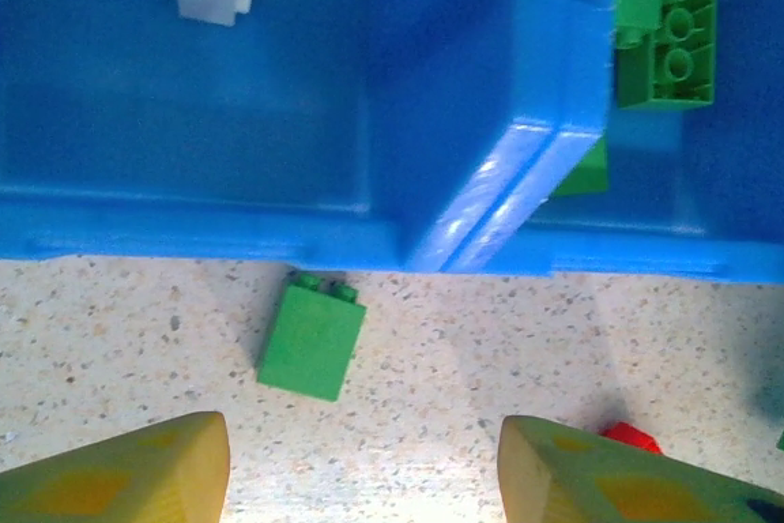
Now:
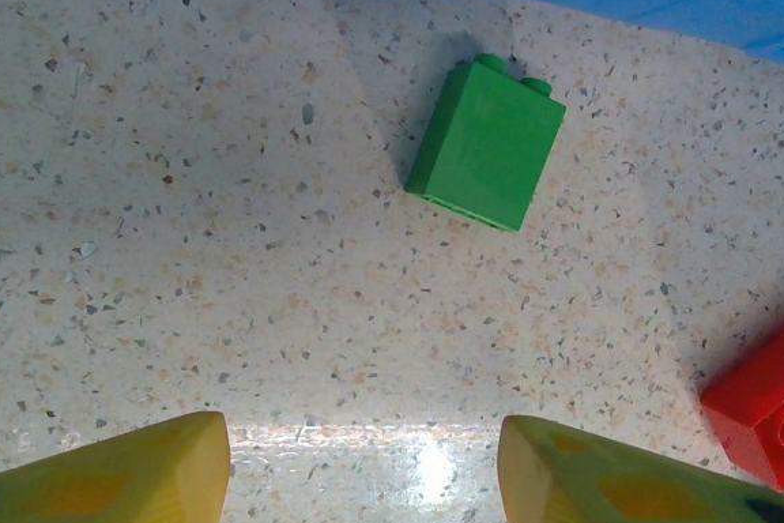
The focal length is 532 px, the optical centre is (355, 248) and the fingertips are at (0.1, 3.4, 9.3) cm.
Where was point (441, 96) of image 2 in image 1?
[277, 298]
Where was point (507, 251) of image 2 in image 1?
[342, 406]
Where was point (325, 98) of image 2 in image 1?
[188, 310]
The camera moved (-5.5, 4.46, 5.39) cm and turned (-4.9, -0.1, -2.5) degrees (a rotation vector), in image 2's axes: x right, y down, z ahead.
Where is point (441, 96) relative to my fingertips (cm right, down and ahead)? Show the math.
In image 1: (277, 298)
Lens distortion: small
Corrected for the turn = (277, 298) rotated by (4.9, 0.1, 2.5) degrees = (277, 249)
Parallax in x = 277 - 441 = -164 px
Pixels from centre = 277 - 355 = -78 px
Depth = (focal length * move right - pixels from centre * move ahead) / parallax = (532 * (-5.5) - (-78) * 5.39) / (-164) = (-2926 - (-420.42)) / (-164) = -2505.58 / (-164) = 15.3 cm
Right of the camera = (x - centre x) * depth / focal length = (441 - 355) * 15.3 / 532 = 2.5 cm
Down from the camera = (y - centre y) * depth / focal length = (96 - 248) * 15.3 / 532 = -4.4 cm
Offset = (right, down, depth) - fingertips = (2.5, -4.4, 15.3) - (0.1, 3.4, 9.3) = (2.4, -7.8, 6.0) cm
If I closed now, would that point be between the fingertips? no
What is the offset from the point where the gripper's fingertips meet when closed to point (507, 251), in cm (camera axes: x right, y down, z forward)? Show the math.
In image 1: (342, 406)
Lens distortion: small
Corrected for the turn = (342, 406) rotated by (4.9, 0.1, 2.5) degrees = (337, 357)
Parallax in x = 337 - 507 = -170 px
Pixels from centre = 337 - 355 = -18 px
Depth = (focal length * move right - pixels from centre * move ahead) / parallax = (532 * (-5.5) - (-18) * 5.39) / (-170) = (-2926 - (-97.02)) / (-170) = -2828.98 / (-170) = 16.6 cm
Right of the camera = (x - centre x) * depth / focal length = (507 - 355) * 16.6 / 532 = 4.7 cm
Down from the camera = (y - centre y) * depth / focal length = (251 - 248) * 16.6 / 532 = 0.1 cm
Offset = (right, down, depth) - fingertips = (4.7, 0.1, 16.6) - (0.1, 3.4, 9.3) = (4.6, -3.3, 7.3) cm
If I closed now, would that point be between the fingertips? no
